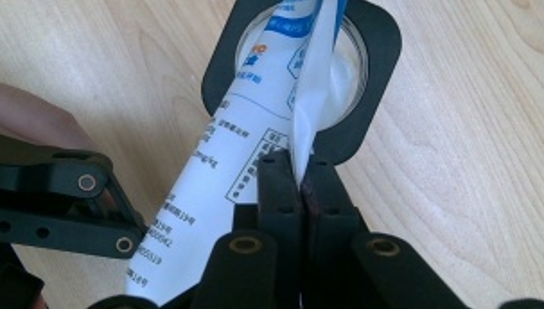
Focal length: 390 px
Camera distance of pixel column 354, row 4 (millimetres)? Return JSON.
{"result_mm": 167}
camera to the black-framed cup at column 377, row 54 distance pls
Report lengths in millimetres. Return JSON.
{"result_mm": 168}
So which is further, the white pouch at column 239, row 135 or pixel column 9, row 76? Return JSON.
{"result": "pixel column 9, row 76"}
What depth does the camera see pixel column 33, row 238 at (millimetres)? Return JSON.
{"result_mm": 109}
